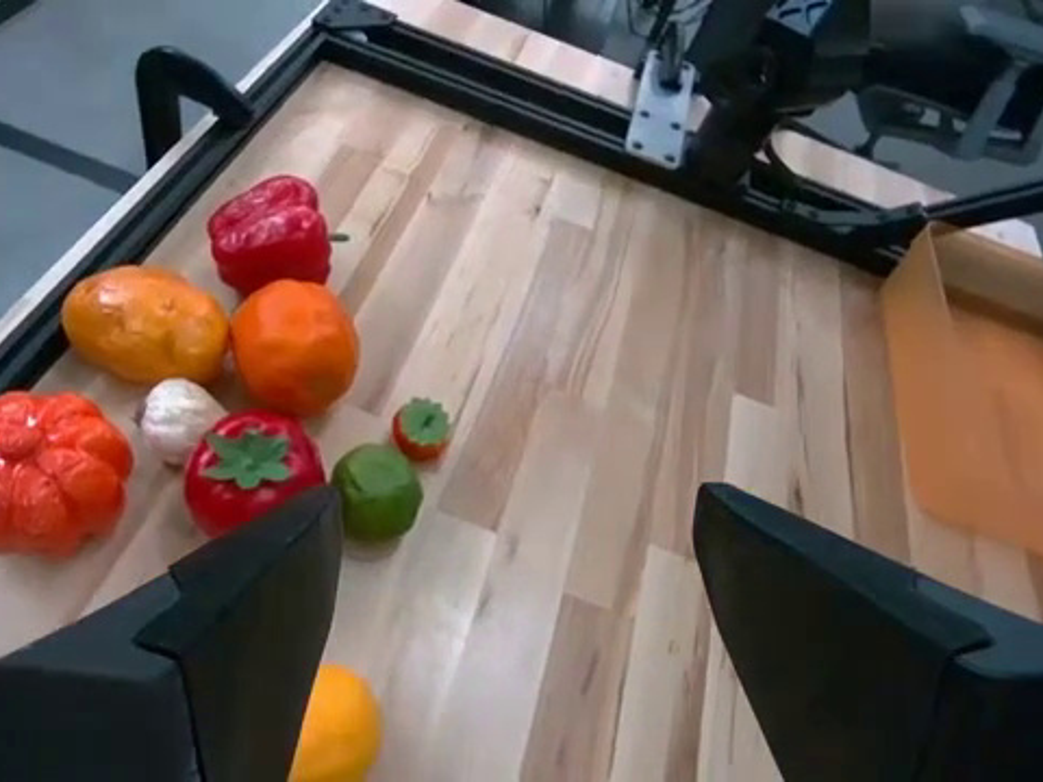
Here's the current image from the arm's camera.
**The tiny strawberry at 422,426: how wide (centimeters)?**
3.4 cm.

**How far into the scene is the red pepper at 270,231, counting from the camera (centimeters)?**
42.2 cm.

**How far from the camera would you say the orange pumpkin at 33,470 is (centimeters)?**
31.1 cm.

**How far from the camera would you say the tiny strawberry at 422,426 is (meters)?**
0.404 m.

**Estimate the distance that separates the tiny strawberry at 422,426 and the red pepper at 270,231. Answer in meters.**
0.150 m.

